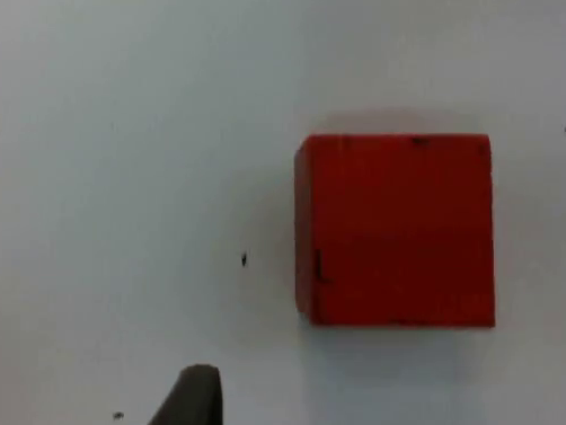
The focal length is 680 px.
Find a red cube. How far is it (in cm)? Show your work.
Location: (396, 229)
Edges: (395, 134), (395, 326)
Span in pixels = 326 − 134 = 192 px
Real span ≈ 5.0 cm
Distance = focal length × real span / span in pixels = 680 × 5.0 / 192 = 17.7 cm
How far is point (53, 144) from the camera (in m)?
0.225
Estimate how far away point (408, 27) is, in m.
0.229
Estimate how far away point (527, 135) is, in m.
0.230
